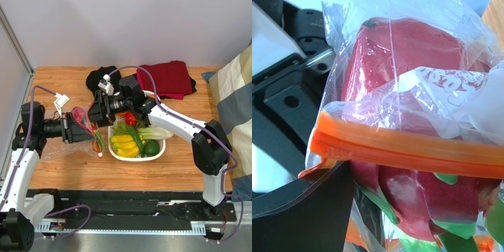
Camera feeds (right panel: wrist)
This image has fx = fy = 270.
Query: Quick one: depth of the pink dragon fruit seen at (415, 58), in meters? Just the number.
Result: 0.11
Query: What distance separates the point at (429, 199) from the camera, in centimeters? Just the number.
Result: 10
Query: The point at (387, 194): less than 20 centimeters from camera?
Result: yes
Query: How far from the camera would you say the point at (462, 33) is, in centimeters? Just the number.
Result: 13
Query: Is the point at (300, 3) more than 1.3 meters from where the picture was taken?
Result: no
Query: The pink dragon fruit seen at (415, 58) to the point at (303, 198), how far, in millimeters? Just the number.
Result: 72
